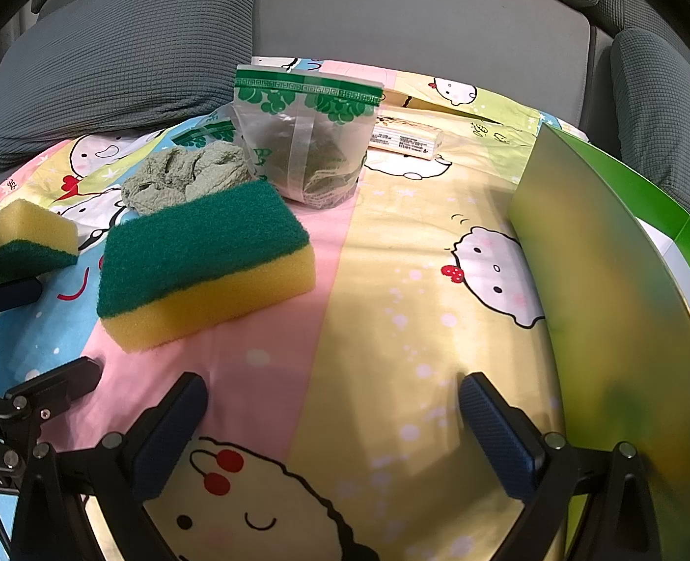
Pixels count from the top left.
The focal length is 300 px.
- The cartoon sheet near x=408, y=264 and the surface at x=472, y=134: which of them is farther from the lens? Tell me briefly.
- The surface at x=472, y=134 lies farther out.
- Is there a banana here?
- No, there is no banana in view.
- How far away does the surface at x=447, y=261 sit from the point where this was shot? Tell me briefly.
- Roughly 15.4cm from the viewpoint.
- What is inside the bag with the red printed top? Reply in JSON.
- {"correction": "The printed top of the bag is green, not red.", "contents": "something dark, not clearly identifiable"}
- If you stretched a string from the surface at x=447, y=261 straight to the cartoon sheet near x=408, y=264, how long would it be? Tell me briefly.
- The distance is about 2.2cm.
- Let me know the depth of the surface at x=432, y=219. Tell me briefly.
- Somewhere near 18.1cm.
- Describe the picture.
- A gripper's jaws reach over a cartoon-print cloth on a grey sofa, with sponges, a crumpled cloth, a clear bag and a green box on it.
